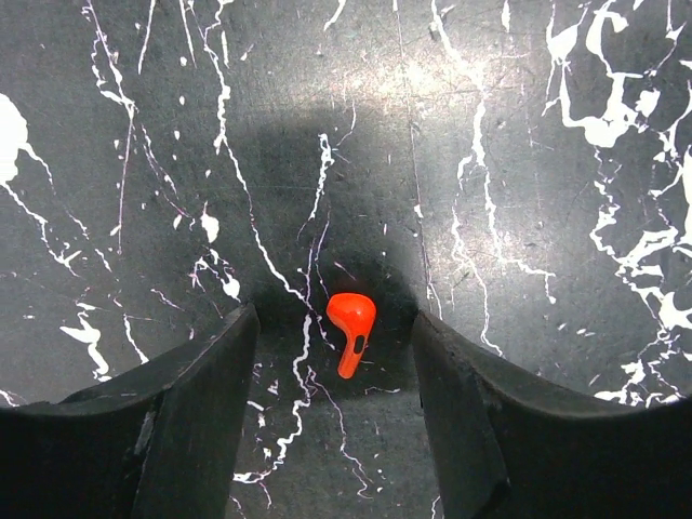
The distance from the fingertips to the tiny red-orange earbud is 0.9 cm.
